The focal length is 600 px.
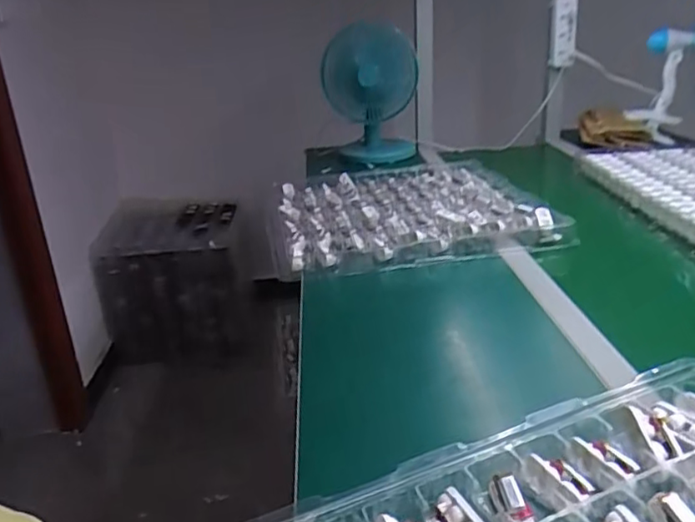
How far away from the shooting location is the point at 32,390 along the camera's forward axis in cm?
167.0

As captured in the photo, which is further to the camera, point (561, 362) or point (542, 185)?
point (542, 185)

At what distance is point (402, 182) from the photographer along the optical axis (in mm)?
1162

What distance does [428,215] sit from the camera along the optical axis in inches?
39.62

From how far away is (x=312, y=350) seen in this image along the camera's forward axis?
0.95 meters

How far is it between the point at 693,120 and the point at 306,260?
1.01 m

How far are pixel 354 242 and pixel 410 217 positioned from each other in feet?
0.50

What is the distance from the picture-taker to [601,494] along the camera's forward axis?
0.42 metres

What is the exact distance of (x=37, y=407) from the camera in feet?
5.43

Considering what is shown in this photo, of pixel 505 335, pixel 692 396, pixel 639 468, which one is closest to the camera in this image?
pixel 639 468

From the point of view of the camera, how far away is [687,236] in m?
0.85

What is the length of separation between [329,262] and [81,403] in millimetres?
1153

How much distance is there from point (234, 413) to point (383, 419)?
0.84 metres

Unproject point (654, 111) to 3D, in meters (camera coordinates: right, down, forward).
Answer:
(0.684, -0.333, 1.344)

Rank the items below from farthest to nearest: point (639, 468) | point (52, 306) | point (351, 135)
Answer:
point (52, 306)
point (351, 135)
point (639, 468)

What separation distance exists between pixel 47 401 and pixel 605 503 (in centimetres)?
161.7

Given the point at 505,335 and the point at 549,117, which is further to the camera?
the point at 549,117

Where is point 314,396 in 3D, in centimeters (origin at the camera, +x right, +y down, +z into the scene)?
(-5.4, 22.5, 100.4)

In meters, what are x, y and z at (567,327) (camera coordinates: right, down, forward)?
(0.324, 0.098, 0.887)

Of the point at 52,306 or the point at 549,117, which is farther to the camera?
the point at 52,306

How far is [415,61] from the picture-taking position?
4.411ft

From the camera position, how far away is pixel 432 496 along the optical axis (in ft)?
1.48

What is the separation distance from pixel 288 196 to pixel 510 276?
1.446 feet
